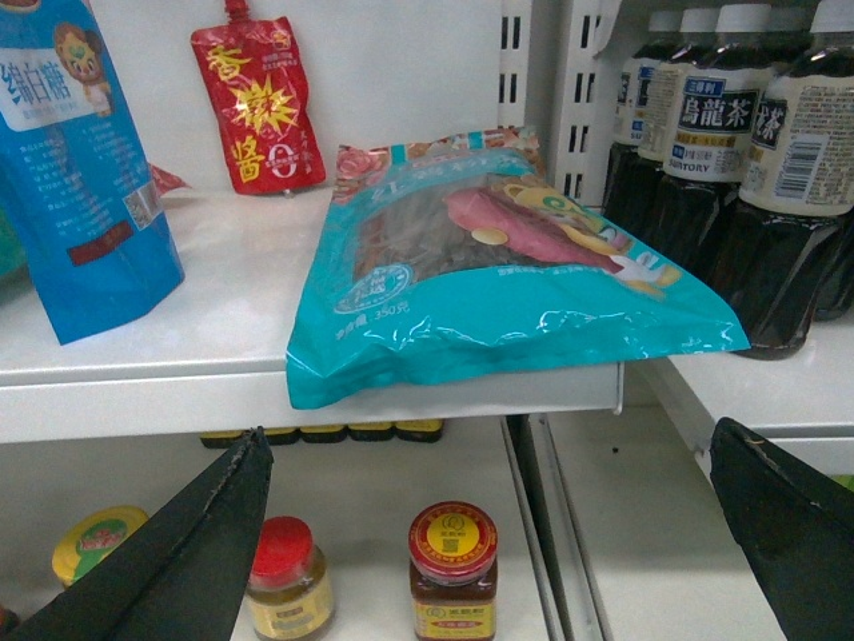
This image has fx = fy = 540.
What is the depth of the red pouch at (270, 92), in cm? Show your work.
Real size ≈ 9.3 cm
Endpoints: (213, 110), (307, 82)
Size in pixels = √((307 − 213)² + (110 − 82)²) = 98 px
Depth = focal length × real size / size in pixels = 540 × 9.3 / 98 = 51.2 cm
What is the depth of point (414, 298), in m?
0.25
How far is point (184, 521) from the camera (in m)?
0.07
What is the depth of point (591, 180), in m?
0.58
